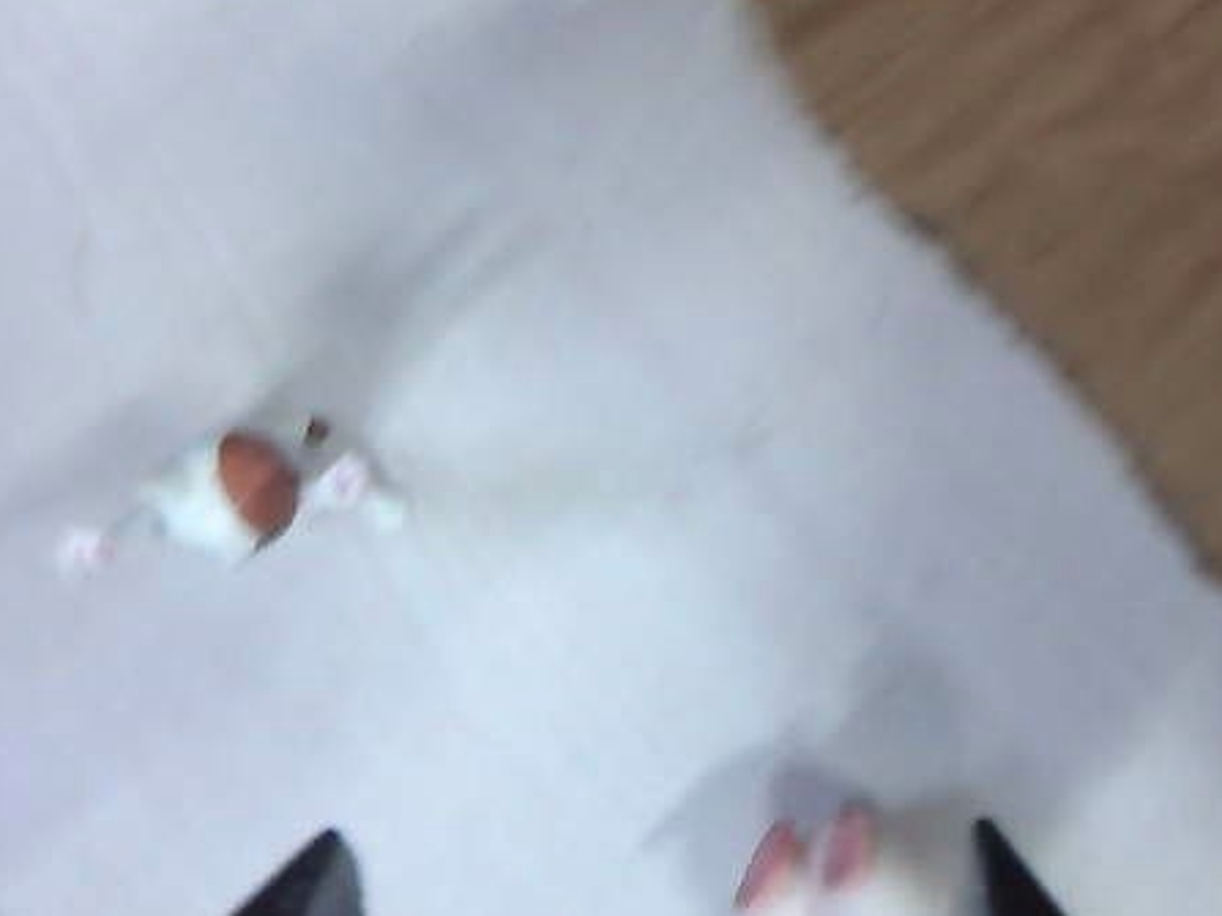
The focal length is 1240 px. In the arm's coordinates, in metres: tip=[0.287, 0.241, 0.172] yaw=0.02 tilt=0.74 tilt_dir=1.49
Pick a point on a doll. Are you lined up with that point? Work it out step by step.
Doll: pixel (857, 914)
Spot straight below the gripper: (681, 692)
Offset right in the picture ≈ 0.031 m
Offset up in the picture ≈ -0.035 m
Picture right, in the arm's axes = (cos(yaw), sin(yaw)) = (cos(0.02), sin(0.02)) = (1.000, 0.020)
Picture up, in the arm's axes = (-sin(yaw), cos(yaw)) = (-0.020, 1.000)
Move = offset right × picture right + offset up × picture up = 0.031 × (1.000, 0.020) + (-0.035) × (-0.020, 1.000) = (0.032, -0.034) m
Target = tip + move = (0.287, 0.241) + (0.032, -0.034) = (0.319, 0.207) m
Distance to move = √(0.032² + (-0.034)²) = 0.047 m
Lined up (within 0.02 m)? 0.047 ≥ 0.02, so no
